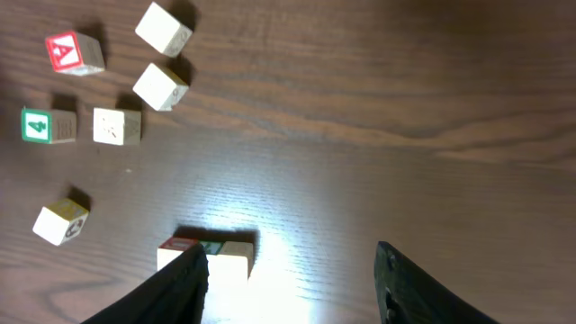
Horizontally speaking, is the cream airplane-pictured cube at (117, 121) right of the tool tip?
no
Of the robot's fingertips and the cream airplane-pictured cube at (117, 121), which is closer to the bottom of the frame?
the robot's fingertips
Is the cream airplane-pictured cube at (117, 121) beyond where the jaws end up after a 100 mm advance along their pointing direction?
yes
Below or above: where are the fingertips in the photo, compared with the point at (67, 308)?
above
